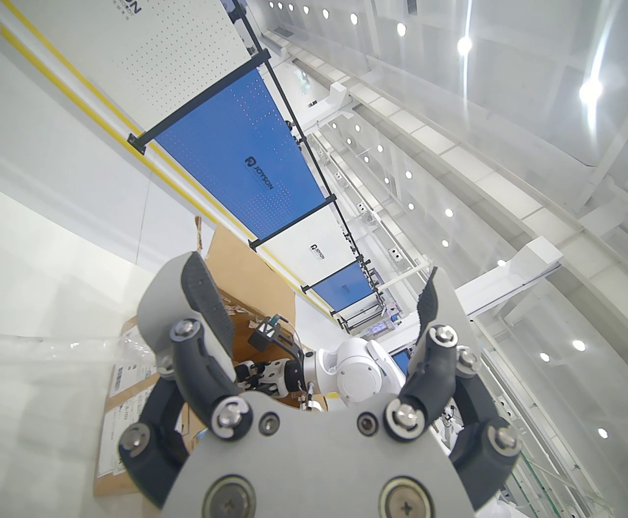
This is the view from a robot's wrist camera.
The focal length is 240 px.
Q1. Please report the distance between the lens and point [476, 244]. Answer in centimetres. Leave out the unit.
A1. 761

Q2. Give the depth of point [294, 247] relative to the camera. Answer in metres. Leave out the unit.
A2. 3.13

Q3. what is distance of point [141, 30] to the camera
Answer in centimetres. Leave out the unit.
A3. 126

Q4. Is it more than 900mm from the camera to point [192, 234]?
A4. yes

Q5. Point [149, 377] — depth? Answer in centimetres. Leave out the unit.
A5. 28

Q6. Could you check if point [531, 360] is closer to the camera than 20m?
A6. yes

